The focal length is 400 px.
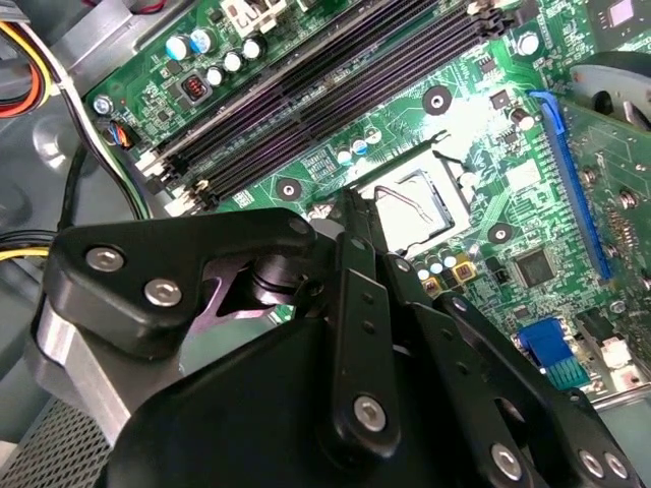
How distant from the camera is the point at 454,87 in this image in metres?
0.17

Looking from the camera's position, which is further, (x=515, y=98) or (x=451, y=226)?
(x=451, y=226)

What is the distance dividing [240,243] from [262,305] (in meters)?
0.02

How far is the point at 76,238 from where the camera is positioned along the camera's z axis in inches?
2.88

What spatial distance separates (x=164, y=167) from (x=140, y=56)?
4.4cm

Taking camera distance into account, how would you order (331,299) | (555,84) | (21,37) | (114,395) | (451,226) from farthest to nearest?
(451,226) → (555,84) → (21,37) → (331,299) → (114,395)

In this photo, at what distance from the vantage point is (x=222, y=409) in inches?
2.38

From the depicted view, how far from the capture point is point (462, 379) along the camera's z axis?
0.266 feet

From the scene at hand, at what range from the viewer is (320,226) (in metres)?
0.14

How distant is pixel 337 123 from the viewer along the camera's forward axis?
0.554 feet

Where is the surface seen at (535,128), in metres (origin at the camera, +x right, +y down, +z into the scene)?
(0.091, -0.049, 0.173)

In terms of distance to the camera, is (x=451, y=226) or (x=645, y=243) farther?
(x=451, y=226)

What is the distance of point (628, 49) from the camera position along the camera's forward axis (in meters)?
0.16

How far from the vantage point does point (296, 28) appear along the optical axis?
0.506 feet

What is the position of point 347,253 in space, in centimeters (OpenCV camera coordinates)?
(0.6, 0.3, 11.1)

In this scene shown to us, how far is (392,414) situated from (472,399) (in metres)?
0.02

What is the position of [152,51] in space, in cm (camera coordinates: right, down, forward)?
(-6.9, -7.6, 15.9)

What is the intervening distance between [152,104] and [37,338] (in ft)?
0.40

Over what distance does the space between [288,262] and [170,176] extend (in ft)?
0.29

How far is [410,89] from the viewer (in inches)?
6.52

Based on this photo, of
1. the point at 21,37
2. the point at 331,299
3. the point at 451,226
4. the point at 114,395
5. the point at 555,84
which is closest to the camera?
the point at 114,395

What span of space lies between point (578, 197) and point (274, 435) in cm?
17.5

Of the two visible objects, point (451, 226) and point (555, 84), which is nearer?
point (555, 84)
